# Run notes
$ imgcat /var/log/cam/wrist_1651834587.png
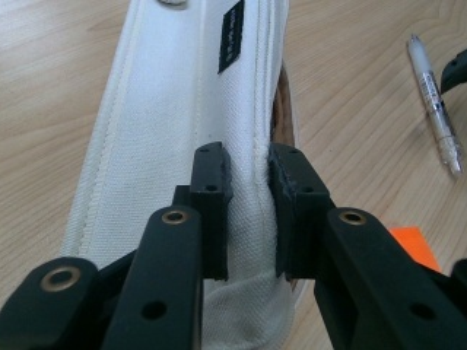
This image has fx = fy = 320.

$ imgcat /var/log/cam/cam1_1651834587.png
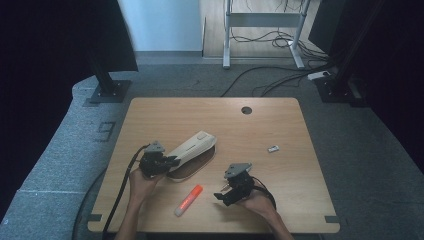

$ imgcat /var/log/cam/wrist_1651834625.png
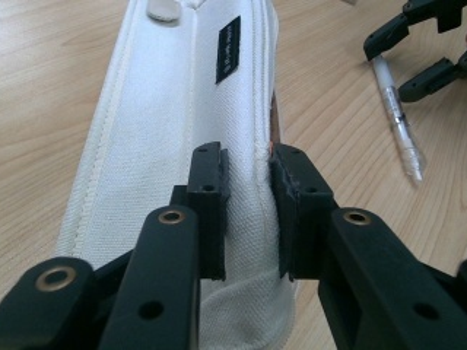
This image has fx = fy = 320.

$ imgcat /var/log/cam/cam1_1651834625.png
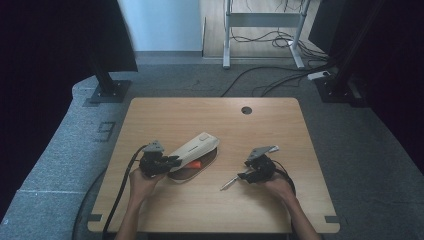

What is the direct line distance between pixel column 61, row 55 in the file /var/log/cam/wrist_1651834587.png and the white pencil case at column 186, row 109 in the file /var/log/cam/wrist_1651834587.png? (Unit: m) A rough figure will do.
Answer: approx 0.10 metres
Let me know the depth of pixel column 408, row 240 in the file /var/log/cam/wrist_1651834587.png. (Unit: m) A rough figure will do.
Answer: Somewhere near 0.17 metres.
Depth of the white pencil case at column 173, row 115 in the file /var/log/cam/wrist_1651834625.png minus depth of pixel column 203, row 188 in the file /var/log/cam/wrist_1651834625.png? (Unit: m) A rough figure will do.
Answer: Around 0.11 metres deeper.
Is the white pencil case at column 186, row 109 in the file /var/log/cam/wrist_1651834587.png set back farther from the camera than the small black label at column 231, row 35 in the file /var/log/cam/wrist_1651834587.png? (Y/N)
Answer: Y
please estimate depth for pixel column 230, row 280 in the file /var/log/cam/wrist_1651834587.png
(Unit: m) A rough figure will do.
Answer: 0.10 metres or so.
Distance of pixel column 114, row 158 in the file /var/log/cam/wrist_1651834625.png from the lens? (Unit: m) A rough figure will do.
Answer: 0.18 metres or so.
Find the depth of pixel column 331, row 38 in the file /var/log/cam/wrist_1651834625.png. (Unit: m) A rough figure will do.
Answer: Roughly 0.31 metres.
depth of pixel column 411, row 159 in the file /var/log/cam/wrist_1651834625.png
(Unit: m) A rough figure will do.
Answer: That's 0.24 metres.
